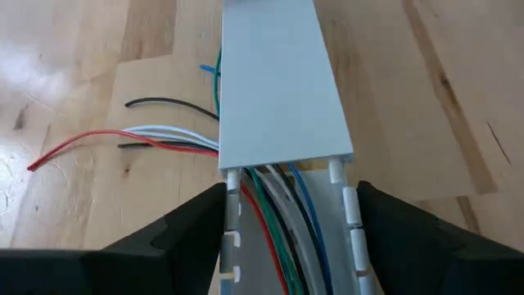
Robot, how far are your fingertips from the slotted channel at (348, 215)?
2.6 centimeters
